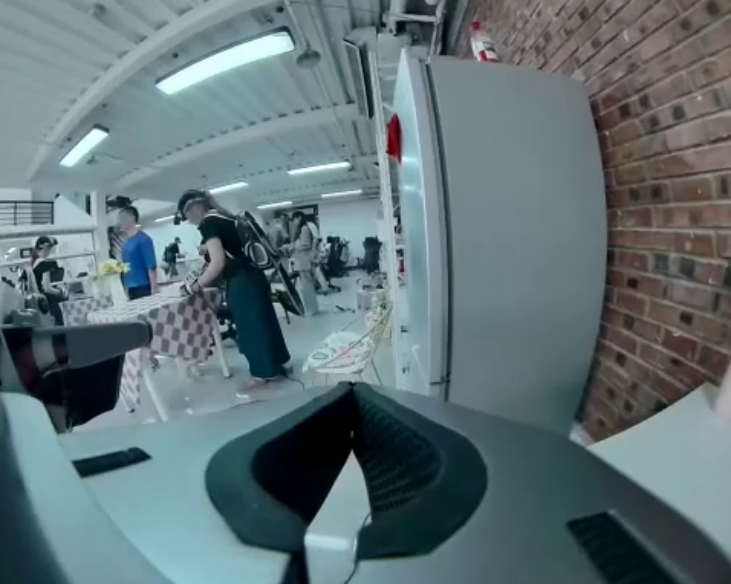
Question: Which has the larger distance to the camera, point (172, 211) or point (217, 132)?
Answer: point (172, 211)

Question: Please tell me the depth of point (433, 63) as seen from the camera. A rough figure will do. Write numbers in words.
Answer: thirty-nine centimetres

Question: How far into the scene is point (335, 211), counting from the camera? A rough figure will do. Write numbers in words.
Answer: four hundred seventeen centimetres

